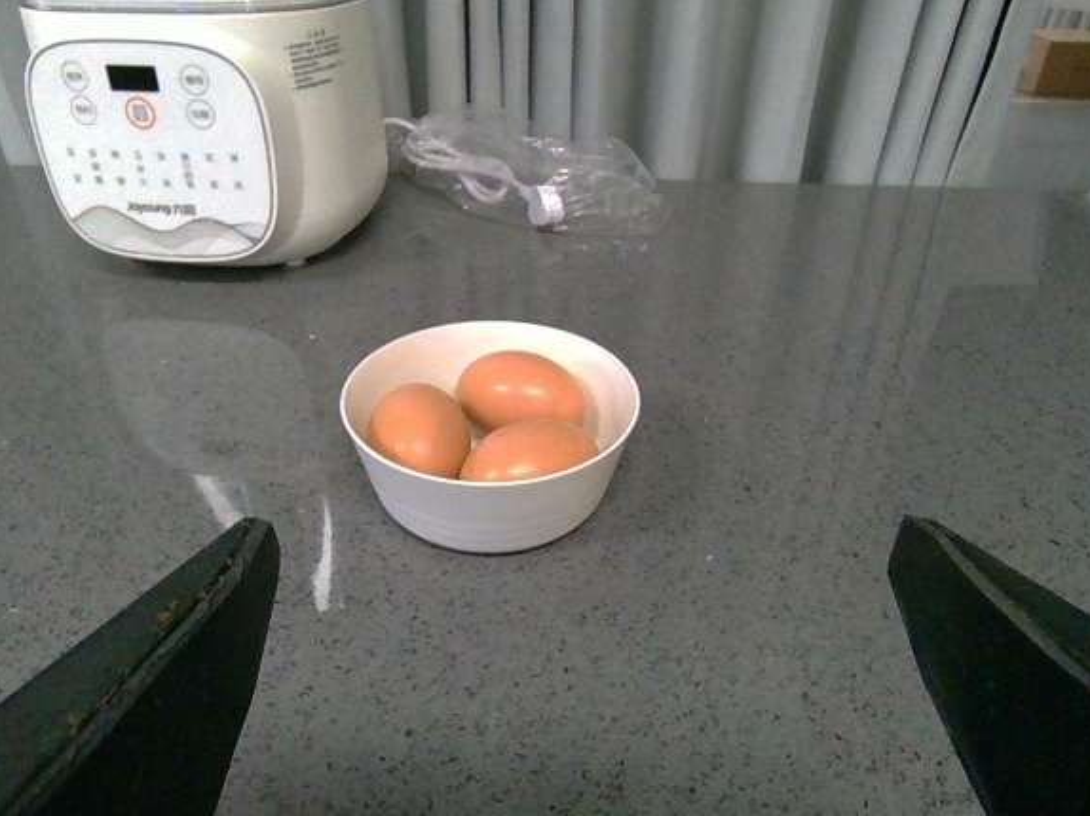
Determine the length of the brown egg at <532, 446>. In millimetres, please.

Approximately 48 mm

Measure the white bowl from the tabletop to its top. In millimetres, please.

Approximately 45 mm

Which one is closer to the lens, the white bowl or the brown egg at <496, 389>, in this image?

The white bowl

